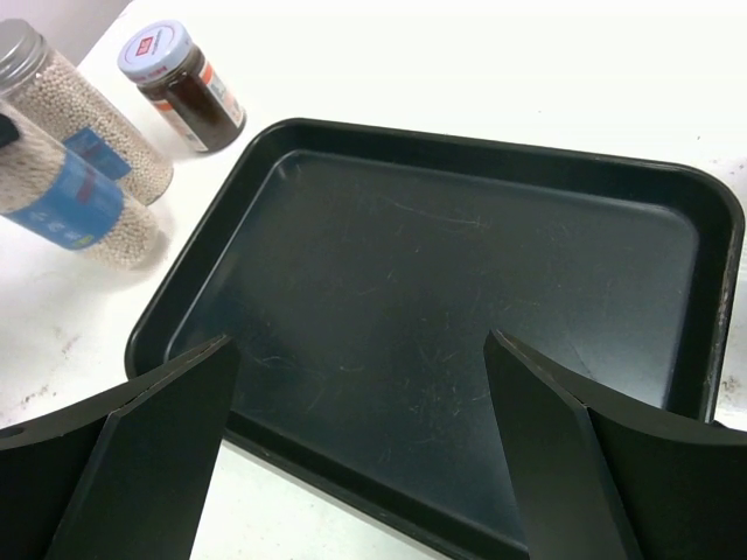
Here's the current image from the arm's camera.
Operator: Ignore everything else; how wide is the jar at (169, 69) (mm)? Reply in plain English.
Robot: Roughly 57 mm.
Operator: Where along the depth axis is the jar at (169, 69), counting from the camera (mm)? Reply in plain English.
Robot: It's 351 mm away.
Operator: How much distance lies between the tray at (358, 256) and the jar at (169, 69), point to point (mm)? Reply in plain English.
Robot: approx 209 mm
